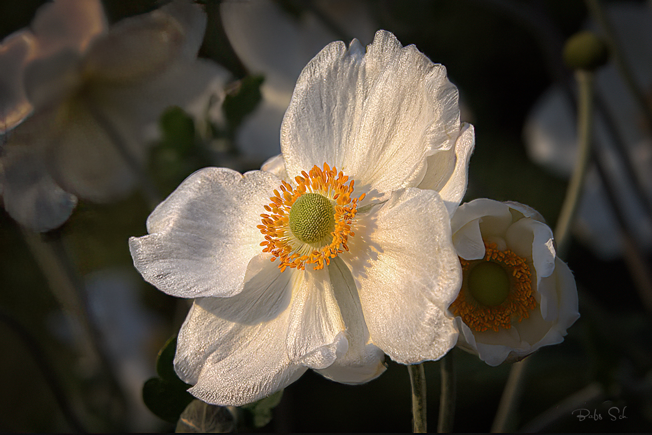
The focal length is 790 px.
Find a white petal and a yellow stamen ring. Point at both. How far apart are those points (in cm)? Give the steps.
White petal: at (371, 113), depth ≈ 15.7 cm
Yellow stamen ring: at (316, 204), depth ≈ 15.7 cm
Gap across the image ≈ 2.1 cm
Depth gap = 15.7 − 15.7 = 0.0 cm
Total distance = √(gap across the image² + depth gap²) = √(2.1² + 0.0²) = 2.1 cm
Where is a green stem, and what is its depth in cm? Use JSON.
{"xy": [579, 163], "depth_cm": 19.0}
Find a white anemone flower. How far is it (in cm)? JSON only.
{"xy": [323, 234], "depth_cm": 15.9}
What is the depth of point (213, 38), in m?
0.207
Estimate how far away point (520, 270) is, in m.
0.152
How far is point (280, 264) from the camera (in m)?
0.159
